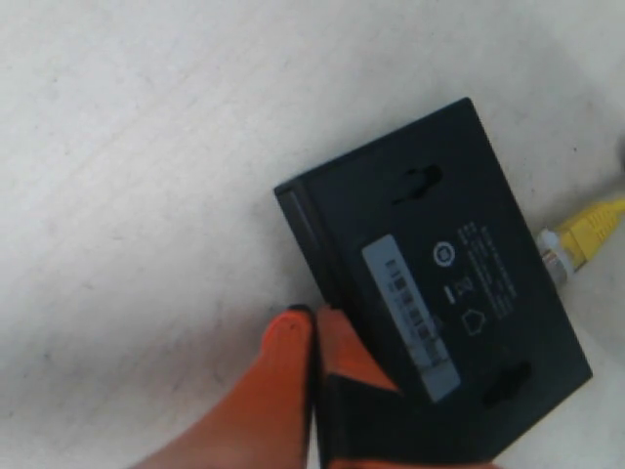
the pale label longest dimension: 4 cm
